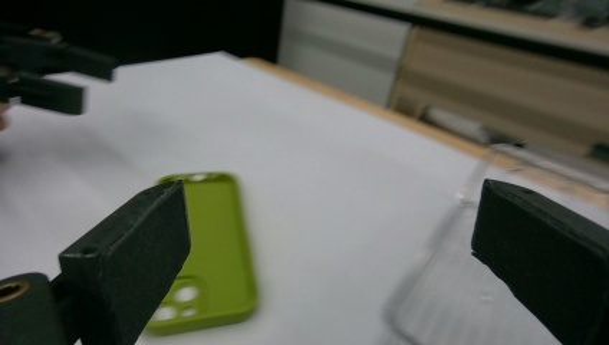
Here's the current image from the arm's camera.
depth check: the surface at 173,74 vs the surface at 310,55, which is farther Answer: The surface at 310,55
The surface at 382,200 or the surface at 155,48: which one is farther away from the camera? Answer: The surface at 155,48
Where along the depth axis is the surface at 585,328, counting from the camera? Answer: ~6.2 centimeters
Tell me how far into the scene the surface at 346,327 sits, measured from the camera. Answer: ~20.8 centimeters
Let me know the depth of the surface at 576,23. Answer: ~116.0 centimeters
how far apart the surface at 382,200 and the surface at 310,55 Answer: ~159.9 centimeters
